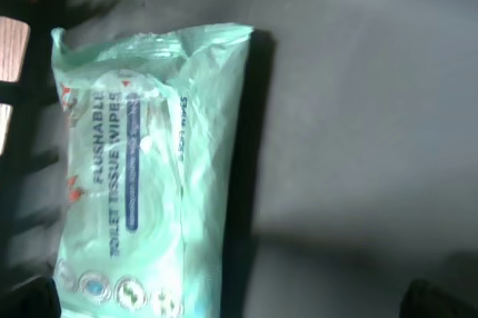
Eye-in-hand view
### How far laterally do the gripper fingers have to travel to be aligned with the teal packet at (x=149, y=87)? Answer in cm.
left by 2.4 cm

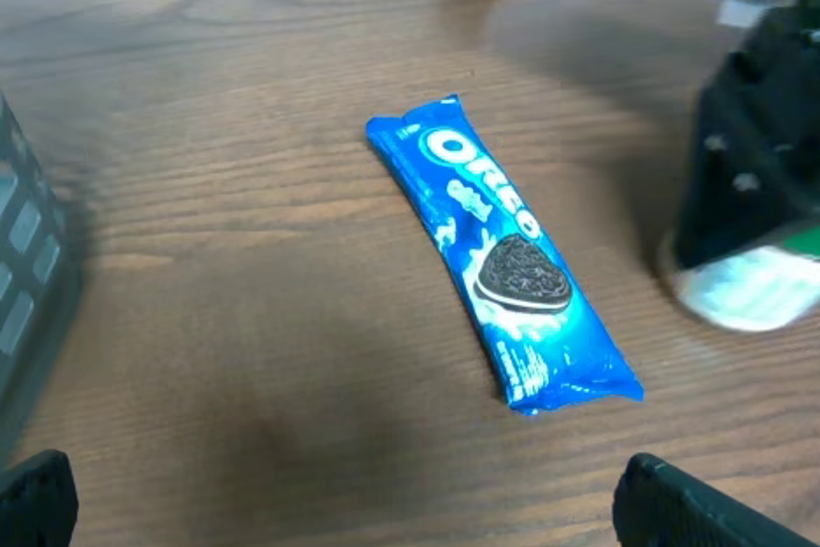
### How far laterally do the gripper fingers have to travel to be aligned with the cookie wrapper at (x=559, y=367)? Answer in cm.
right by 9.4 cm

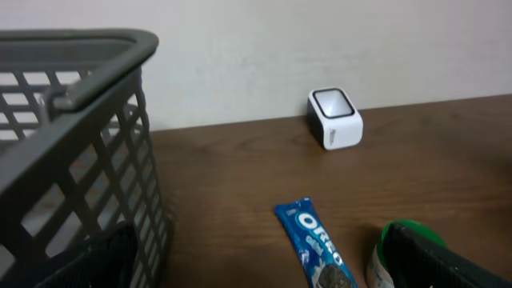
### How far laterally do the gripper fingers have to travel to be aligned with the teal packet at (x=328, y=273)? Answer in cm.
right by 8.3 cm

